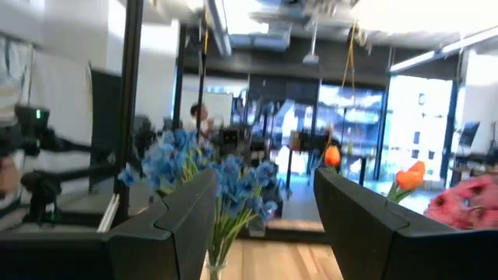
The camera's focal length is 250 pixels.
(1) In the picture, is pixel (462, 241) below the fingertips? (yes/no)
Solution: yes
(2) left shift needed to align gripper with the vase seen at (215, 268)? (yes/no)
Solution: yes
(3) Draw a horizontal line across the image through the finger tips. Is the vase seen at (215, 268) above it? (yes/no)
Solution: no
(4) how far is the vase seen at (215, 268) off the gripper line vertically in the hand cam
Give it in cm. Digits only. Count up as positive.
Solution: -25.7
